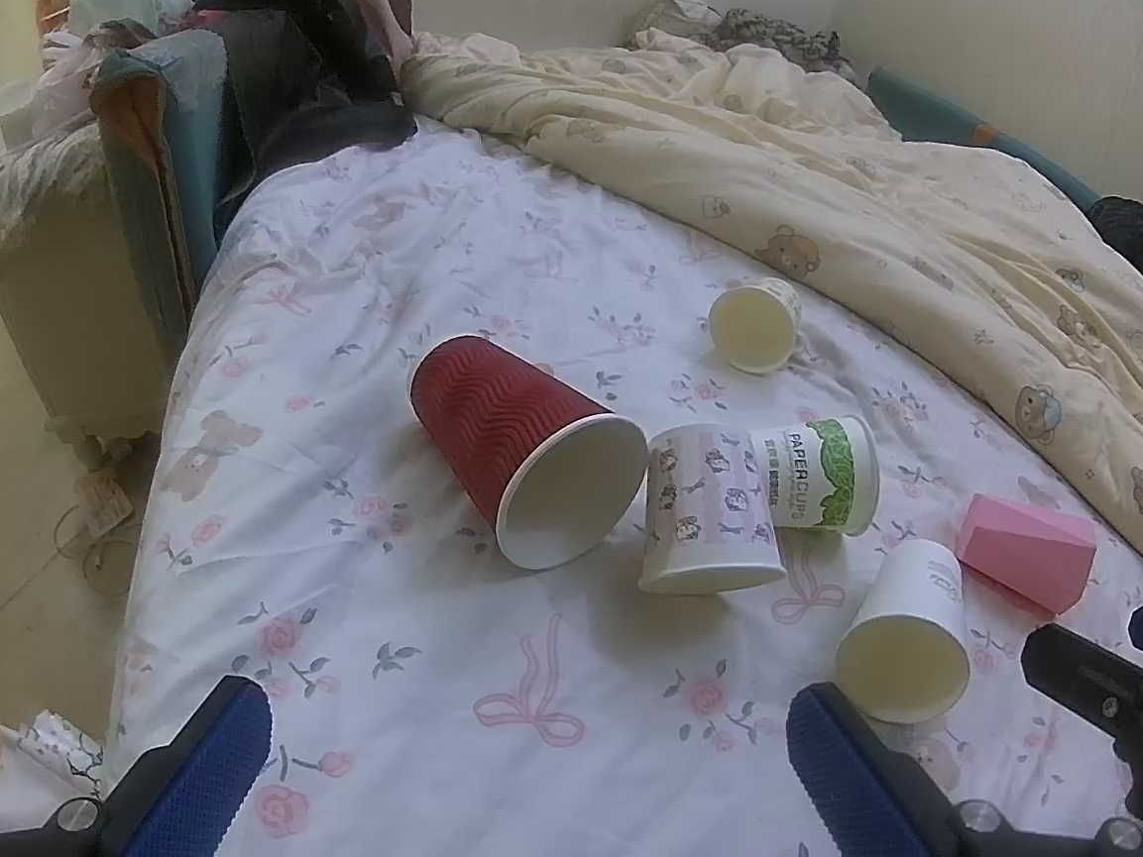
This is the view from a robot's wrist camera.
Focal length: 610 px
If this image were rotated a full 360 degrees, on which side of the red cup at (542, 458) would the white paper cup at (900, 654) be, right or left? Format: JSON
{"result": "right"}
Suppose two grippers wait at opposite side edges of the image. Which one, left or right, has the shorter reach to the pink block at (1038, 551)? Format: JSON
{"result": "right"}
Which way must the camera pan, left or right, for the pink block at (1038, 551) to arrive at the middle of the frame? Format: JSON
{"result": "right"}
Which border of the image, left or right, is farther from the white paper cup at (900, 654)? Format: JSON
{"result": "left"}
